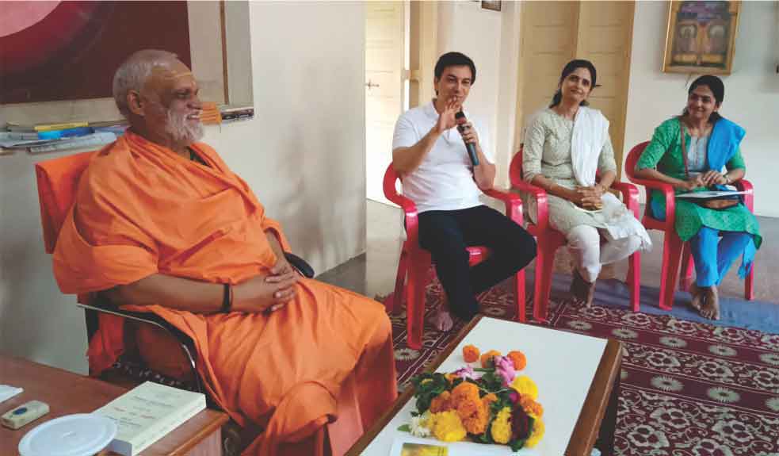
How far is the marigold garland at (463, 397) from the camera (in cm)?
133.0
